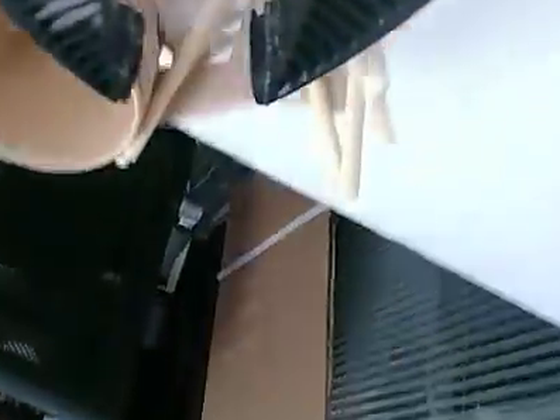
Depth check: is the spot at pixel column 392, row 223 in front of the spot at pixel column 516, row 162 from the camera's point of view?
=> No
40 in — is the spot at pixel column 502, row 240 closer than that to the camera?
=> Yes
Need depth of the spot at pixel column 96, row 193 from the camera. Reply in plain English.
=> Somewhere near 26.6 in.
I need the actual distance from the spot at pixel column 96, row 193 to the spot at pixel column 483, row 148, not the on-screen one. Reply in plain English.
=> Roughly 16.4 in.
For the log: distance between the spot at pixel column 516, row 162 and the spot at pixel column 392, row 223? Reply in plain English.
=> 4.2 in
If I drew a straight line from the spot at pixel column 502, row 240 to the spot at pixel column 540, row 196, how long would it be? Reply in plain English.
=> Best guess: 2.2 in.
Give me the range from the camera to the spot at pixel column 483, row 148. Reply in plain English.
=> I'd say 16.6 in.
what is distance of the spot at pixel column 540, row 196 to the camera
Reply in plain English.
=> Roughly 17.5 in.
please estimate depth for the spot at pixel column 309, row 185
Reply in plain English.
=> Roughly 19.0 in.
